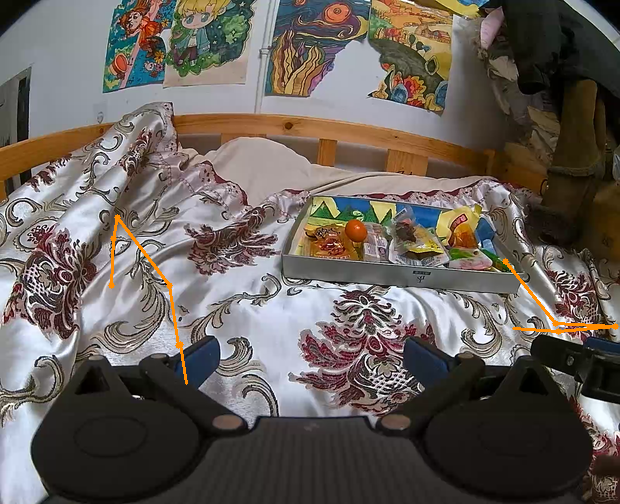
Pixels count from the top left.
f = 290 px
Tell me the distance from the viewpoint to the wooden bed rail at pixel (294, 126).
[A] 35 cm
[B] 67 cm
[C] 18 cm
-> [B] 67 cm
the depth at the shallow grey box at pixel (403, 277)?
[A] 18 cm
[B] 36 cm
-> [B] 36 cm
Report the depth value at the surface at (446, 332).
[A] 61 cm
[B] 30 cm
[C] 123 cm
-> [B] 30 cm
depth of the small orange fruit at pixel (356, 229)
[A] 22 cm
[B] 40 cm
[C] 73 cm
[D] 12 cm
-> [B] 40 cm
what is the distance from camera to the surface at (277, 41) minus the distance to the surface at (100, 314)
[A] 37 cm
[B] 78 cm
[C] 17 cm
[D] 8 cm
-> [A] 37 cm
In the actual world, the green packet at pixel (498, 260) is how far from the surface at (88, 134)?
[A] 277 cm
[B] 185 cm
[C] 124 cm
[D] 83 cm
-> [D] 83 cm
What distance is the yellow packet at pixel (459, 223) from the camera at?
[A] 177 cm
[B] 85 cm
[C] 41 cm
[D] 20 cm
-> [C] 41 cm
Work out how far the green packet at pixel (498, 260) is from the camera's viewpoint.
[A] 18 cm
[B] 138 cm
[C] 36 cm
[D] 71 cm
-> [C] 36 cm
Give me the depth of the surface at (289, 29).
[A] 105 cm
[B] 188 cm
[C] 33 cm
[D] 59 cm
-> [D] 59 cm
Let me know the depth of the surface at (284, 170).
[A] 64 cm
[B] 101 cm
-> [A] 64 cm
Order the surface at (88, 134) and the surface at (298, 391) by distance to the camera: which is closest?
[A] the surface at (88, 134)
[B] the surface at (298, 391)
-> [B] the surface at (298, 391)
